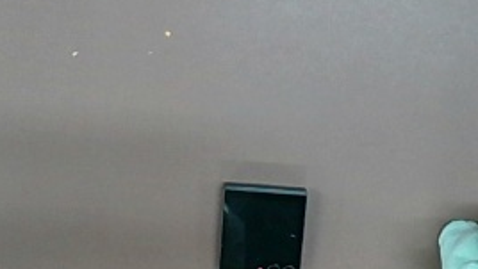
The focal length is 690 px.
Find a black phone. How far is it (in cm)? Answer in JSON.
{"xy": [263, 216], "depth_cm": 59.3}
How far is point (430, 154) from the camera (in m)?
0.598
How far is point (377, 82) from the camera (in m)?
0.589
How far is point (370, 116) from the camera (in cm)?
59.3
